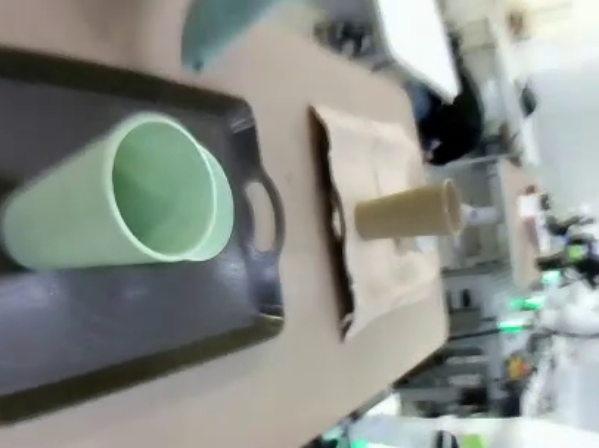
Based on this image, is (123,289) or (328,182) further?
(328,182)

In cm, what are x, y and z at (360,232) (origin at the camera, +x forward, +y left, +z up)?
(86.8, -10.0, -1.3)

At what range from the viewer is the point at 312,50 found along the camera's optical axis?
84.8 centimetres

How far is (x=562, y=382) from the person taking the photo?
2569mm

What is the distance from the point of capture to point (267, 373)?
0.627 meters

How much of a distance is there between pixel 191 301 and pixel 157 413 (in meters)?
0.120

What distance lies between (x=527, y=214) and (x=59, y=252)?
8.142 ft

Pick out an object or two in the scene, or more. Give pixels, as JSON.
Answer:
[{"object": "green cup", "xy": [120, 195]}]

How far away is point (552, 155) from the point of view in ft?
13.293

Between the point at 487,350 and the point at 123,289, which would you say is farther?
the point at 487,350

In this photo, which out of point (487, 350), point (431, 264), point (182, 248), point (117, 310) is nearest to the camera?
point (182, 248)

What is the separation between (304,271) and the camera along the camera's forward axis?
0.729 m

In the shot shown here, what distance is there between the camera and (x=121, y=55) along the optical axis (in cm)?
50.6

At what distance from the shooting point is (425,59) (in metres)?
1.455

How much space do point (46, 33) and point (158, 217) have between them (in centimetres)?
22.5

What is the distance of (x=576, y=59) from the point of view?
3854 millimetres

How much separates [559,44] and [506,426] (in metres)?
3.903

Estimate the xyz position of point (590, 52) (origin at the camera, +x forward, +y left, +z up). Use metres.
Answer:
(3.777, -2.366, 1.431)
